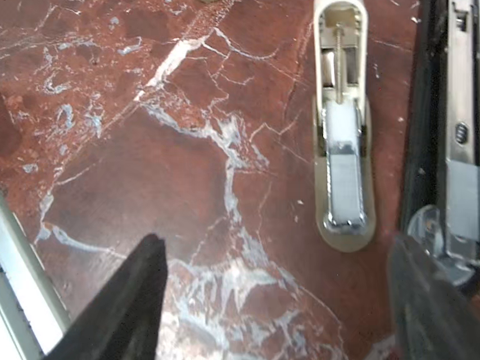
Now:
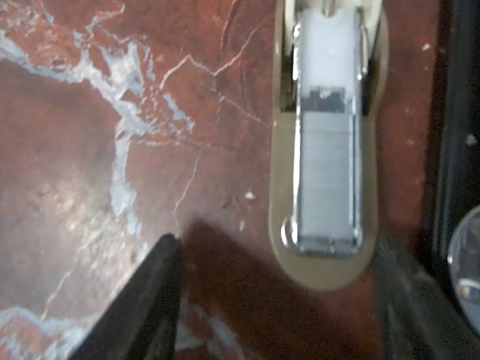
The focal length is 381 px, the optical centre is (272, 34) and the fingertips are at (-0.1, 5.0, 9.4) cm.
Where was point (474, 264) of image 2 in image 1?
[422, 235]
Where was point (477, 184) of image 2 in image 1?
[425, 195]
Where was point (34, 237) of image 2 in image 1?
[185, 221]
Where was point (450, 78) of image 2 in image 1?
[411, 137]
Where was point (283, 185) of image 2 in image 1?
[322, 196]
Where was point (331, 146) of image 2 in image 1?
[345, 172]
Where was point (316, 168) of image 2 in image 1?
[338, 185]
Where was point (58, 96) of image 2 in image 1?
[194, 145]
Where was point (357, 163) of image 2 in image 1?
[360, 181]
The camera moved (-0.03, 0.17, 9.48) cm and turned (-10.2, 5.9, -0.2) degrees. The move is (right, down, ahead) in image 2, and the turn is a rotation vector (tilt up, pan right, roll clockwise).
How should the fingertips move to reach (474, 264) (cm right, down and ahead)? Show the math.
Same point in image 1: (422, 235)
Lens distortion: small, but non-square pixels can throw off triangulation
Estimated depth: about 8.8 cm
Right of the camera: about 4.7 cm
Down from the camera: about 5.0 cm
Offset = (right, down, depth) - fingertips = (4.7, 5.0, 8.8) - (-0.1, 5.0, 9.4) = (4.8, 0.0, -0.6) cm
Would the fingertips close on that exact spot? maybe
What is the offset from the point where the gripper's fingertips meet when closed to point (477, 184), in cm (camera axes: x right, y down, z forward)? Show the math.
Same point in image 1: (425, 195)
Lens distortion: small
With the camera's turn undone = (425, 195) rotated by (10.2, -5.9, 0.2) degrees = (374, 116)
Parallax in x = 374 - 477 = -103 px
Pixels from centre = 374 - 272 = 102 px
Depth = (focal length * move right - pixels from centre * move ahead) / parallax = (381 * (-0.03) - 102 * 9.48) / (-103) = (-11.43 - 966.96) / (-103) = -978.39 / (-103) = 9.5 cm
Right of the camera: about 5.1 cm
Down from the camera: about 3.5 cm
Offset = (right, down, depth) - fingertips = (5.1, 3.5, 9.5) - (-0.1, 5.0, 9.4) = (5.2, -1.5, 0.1) cm
Would the fingertips close on that exact spot? no
